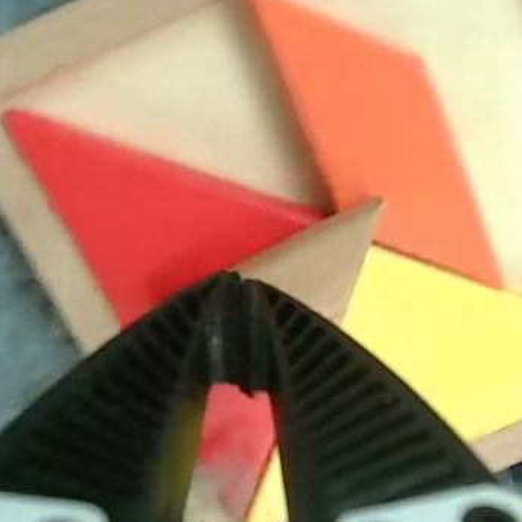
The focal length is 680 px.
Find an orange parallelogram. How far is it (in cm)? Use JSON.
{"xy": [373, 120], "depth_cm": 12.6}
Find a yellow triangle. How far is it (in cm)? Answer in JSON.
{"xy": [480, 350], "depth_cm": 13.3}
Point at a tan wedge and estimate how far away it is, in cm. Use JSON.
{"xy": [315, 248], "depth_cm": 12.4}
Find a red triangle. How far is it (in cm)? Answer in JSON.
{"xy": [131, 219], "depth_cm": 12.5}
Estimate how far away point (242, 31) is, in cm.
12.4
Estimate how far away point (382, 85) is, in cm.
12.5
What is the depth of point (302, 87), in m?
0.124
